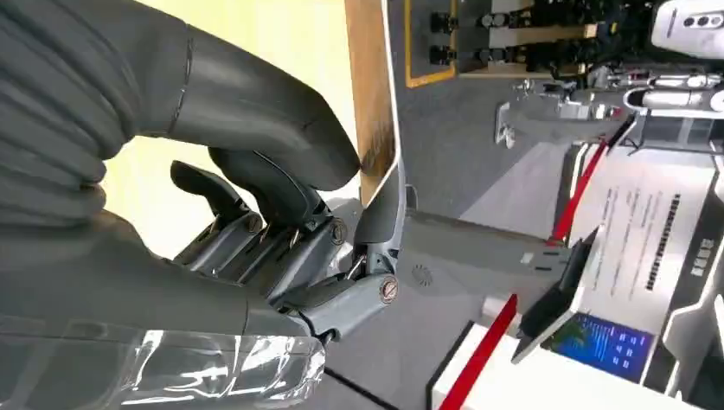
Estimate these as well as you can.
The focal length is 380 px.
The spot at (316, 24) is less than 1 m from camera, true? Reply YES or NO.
YES
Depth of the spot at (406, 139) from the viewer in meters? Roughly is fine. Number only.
2.3
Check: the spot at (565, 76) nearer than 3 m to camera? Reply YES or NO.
YES
